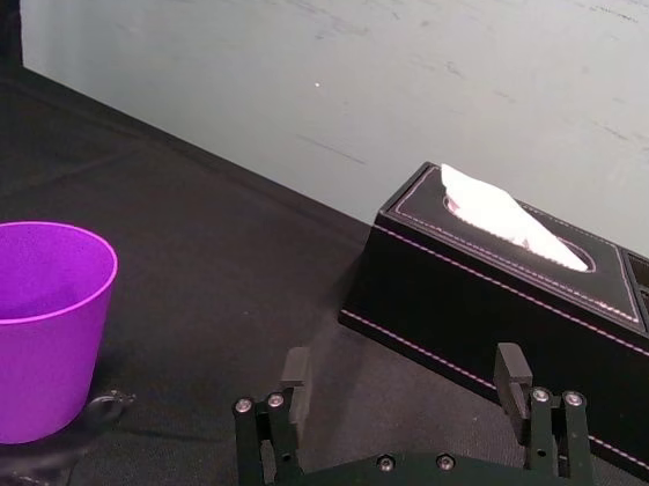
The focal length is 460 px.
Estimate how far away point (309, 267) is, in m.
0.372
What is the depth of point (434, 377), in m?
0.311
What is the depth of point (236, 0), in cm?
68.9
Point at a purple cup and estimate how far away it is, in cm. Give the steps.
Pixel: (58, 269)
Endpoints: (58, 223), (58, 429)
Span in the image = 429 - 223 = 206 px
Physical span: about 9.3 cm
Distance = focal length * physical span / span in the image = 460 * 9.3 / 206 = 20.8 cm
